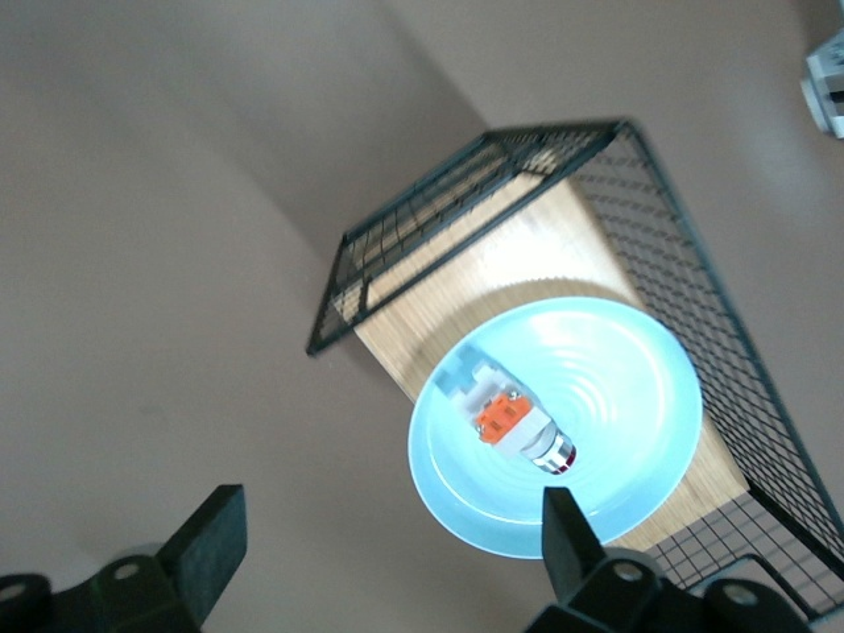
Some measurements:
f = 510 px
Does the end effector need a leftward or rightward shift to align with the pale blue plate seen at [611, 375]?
right
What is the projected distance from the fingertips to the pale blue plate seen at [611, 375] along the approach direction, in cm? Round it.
16
